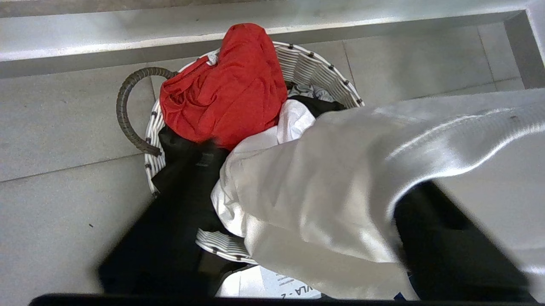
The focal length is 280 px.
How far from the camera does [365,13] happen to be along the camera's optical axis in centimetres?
79.2

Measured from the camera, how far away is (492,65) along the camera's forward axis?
3.515 feet

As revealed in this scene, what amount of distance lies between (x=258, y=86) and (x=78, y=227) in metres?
0.553

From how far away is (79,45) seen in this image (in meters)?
0.621

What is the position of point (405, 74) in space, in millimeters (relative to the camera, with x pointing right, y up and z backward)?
(462, 290, -957)

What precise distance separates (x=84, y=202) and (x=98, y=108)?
0.236 m

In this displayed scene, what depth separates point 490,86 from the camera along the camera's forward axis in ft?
3.440

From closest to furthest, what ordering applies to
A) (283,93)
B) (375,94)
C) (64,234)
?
(283,93) < (64,234) < (375,94)

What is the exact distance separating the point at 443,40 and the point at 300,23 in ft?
2.055

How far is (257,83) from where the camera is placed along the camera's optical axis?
413mm

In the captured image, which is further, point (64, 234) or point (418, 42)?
point (418, 42)

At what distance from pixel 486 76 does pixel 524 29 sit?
23.8 cm

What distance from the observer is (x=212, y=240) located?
0.440 m

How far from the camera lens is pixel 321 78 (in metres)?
0.507

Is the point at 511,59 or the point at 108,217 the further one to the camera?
the point at 511,59

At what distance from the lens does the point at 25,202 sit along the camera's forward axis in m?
0.617

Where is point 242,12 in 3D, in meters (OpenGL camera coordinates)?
(-0.070, 0.333, -0.631)

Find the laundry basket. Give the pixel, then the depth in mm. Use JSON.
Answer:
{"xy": [324, 72], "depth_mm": 491}
